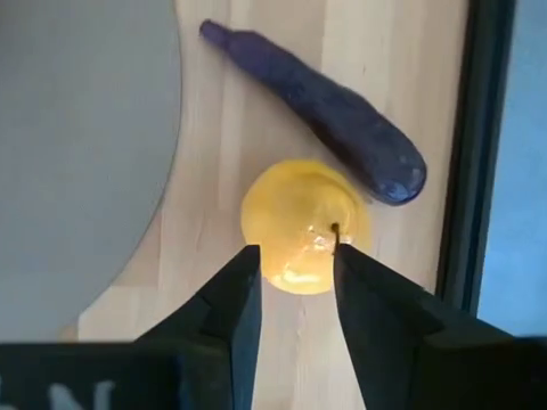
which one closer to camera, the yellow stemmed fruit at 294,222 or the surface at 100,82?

yellow stemmed fruit at 294,222

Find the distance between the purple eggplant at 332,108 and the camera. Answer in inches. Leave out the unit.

8.3

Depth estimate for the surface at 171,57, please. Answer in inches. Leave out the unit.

8.6

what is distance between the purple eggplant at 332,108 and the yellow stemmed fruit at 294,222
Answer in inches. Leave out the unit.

3.1

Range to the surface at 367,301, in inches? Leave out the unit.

3.1

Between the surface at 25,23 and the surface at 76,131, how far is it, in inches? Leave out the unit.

2.6

